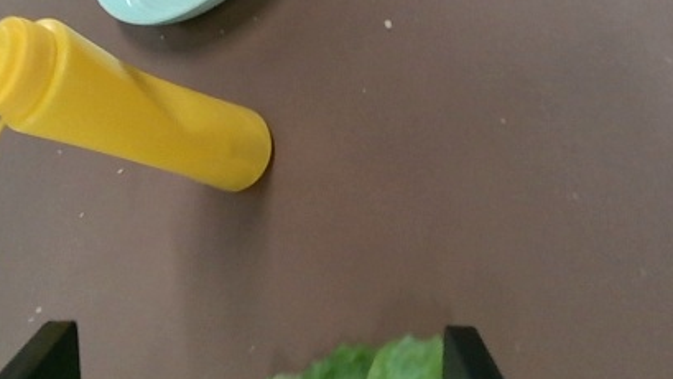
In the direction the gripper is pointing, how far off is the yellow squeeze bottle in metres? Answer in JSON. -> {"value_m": 0.080}
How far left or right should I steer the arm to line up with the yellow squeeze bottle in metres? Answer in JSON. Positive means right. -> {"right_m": -0.084}
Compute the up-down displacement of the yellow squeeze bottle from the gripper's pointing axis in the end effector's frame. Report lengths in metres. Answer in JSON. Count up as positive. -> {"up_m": 0.060}
